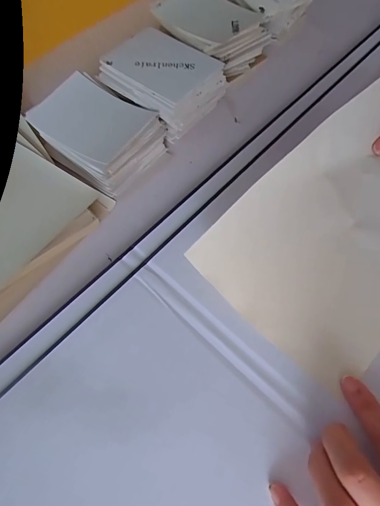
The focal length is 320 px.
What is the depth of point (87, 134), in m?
0.309
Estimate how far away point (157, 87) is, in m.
0.330
